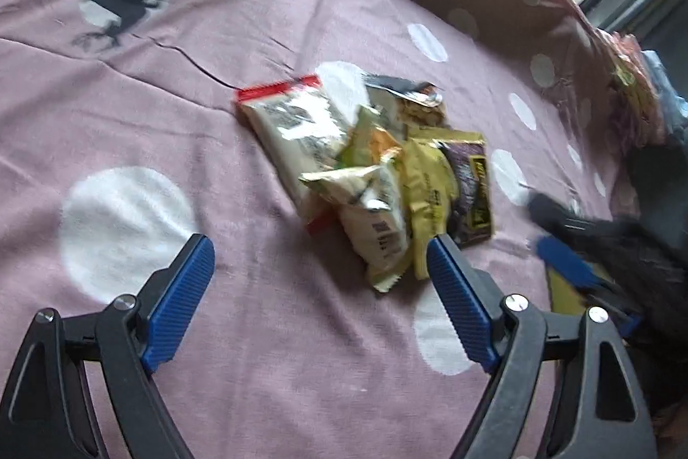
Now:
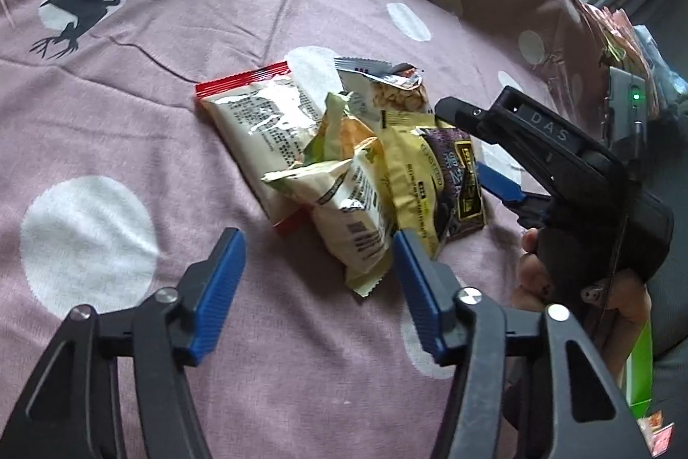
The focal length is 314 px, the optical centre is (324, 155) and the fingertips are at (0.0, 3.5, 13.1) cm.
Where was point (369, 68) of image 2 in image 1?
[394, 85]
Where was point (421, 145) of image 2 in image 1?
[438, 156]
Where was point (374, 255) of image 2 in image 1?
[394, 254]
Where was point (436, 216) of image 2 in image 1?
[448, 222]
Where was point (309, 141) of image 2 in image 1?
[339, 149]
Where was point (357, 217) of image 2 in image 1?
[383, 218]
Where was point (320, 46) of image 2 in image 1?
[347, 62]
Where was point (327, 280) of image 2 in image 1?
[350, 274]
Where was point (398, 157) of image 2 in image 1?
[417, 167]
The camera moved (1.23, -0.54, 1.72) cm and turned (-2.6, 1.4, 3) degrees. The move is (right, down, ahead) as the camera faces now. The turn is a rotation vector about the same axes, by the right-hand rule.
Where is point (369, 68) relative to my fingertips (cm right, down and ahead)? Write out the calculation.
In image 1: (394, 85)
Lens distortion: small
Corrected for the turn = (394, 85) rotated by (2.6, -1.4, -3) degrees = (383, 67)
Disparity in x = 383 - 369 = 14 px
Pixels from centre = 383 - 324 = 59 px
Depth = (focal length * move right - pixels from centre * move ahead) / disparity = (314 * 1.23 - 59 * 1.72) / 14 = (386.22 - 101.48) / 14 = 284.74 / 14 = 20.3 cm
Right of the camera ≈ 3.1 cm
Down from the camera ≈ -5.9 cm
From the fingertips = (right, down, depth) - fingertips = (3.1, -5.9, 20.3) - (0.0, 3.5, 13.1) = (3.1, -9.4, 7.2) cm
Would the fingertips close on that exact spot? no
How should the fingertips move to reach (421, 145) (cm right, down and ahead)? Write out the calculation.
In image 1: (438, 156)
Lens distortion: small
Corrected for the turn = (438, 156) rotated by (2.6, -1.4, -3) degrees = (429, 136)
Disparity in y = 136 - 145 = -9 px, too small to triangulate
Depth ≈ 17.6 cm
Right of the camera ≈ 5.7 cm
Down from the camera ≈ -0.6 cm
From the fingertips = (right, down, depth) - fingertips = (5.7, -0.6, 17.6) - (0.0, 3.5, 13.1) = (5.7, -4.1, 4.5) cm
Would the fingertips close on that exact spot? no
